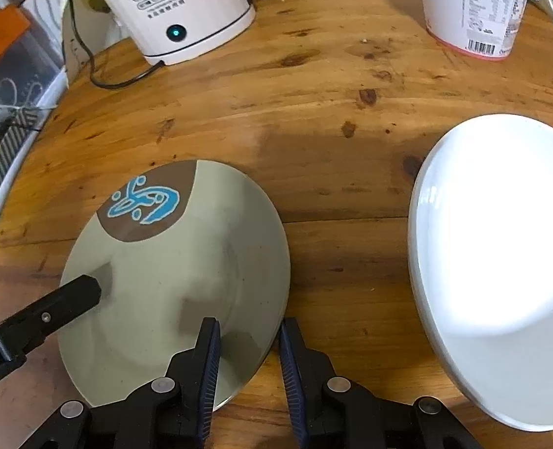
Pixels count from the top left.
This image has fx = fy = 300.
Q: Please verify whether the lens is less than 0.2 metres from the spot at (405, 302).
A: Yes
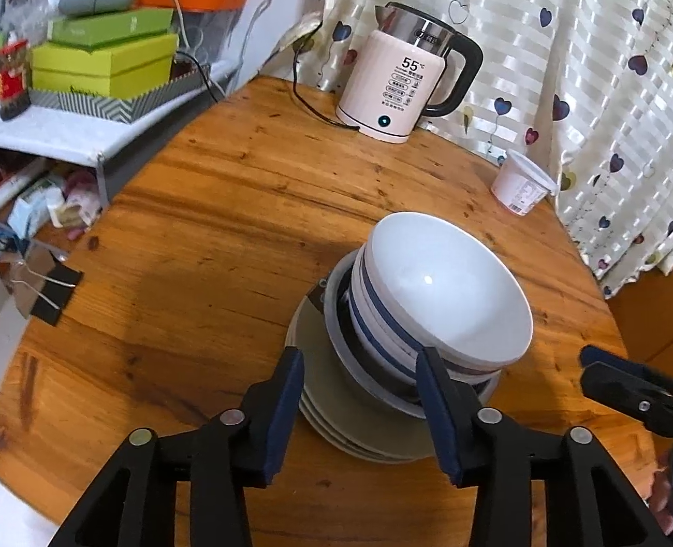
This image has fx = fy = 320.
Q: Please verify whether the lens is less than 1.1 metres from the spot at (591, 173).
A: Yes
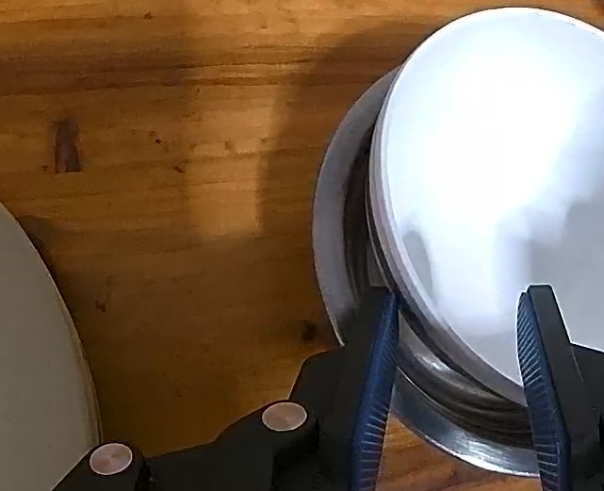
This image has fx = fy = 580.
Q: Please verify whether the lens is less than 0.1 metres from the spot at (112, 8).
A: No
